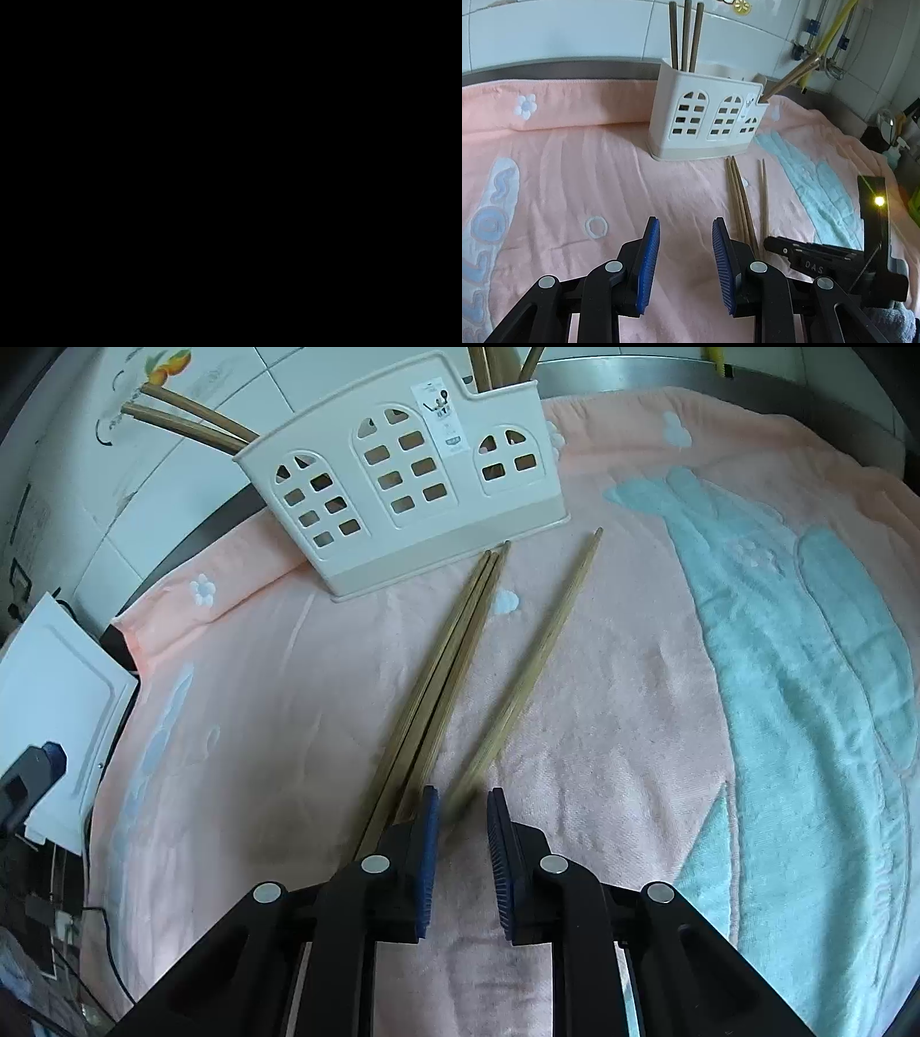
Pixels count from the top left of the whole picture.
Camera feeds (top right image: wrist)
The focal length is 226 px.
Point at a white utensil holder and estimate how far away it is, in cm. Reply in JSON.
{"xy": [706, 116], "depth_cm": 31.5}
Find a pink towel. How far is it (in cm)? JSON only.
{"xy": [556, 187], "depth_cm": 25.4}
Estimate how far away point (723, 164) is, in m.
0.38
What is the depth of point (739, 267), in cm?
7.7
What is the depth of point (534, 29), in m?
0.25
